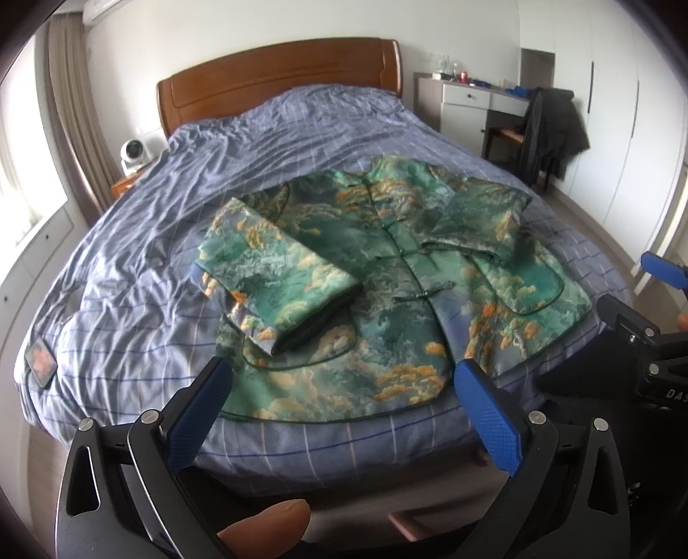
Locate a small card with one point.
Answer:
(41, 359)

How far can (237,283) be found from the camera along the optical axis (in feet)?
1.137

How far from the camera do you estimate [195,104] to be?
139.0cm

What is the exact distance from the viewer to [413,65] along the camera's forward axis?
61.08 inches

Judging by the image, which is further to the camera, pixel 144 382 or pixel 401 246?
pixel 401 246

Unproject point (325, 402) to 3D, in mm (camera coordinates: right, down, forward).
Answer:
(-18, 123, 255)

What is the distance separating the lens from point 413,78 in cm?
164.3

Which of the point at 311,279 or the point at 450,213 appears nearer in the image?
the point at 311,279

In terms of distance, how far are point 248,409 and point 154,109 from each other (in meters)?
2.410

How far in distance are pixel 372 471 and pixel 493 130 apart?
2.492 m

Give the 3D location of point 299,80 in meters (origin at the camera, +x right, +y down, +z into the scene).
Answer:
(-0.306, -1.442, 1.455)

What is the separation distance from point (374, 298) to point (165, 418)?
287 millimetres

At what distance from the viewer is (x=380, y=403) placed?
0.257 meters

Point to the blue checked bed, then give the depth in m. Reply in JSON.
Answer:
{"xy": [142, 275], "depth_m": 0.439}

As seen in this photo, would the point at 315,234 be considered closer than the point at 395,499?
Yes

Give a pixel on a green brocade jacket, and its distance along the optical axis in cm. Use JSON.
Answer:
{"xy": [387, 293], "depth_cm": 33.5}

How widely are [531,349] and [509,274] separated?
0.120 metres

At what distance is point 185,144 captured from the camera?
1.207m

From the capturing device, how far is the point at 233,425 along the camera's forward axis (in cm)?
25.6

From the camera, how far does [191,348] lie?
12.33 inches
